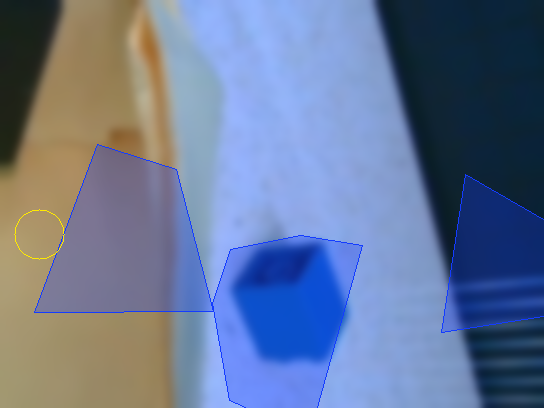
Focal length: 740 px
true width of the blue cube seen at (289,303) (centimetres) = 4.2
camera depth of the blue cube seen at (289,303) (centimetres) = 29.9
